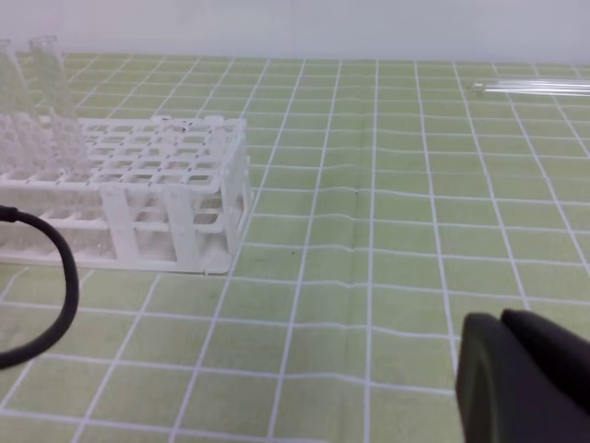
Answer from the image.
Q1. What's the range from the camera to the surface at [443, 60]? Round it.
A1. The surface at [443, 60] sits about 71cm away.

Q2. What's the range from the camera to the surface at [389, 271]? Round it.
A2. The surface at [389, 271] sits about 36cm away.

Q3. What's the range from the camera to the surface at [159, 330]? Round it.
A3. The surface at [159, 330] sits about 32cm away.

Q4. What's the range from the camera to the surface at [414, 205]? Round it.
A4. The surface at [414, 205] sits about 43cm away.

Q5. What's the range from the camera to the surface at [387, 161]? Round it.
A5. The surface at [387, 161] sits about 49cm away.

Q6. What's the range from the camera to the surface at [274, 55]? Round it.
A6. The surface at [274, 55] sits about 74cm away.

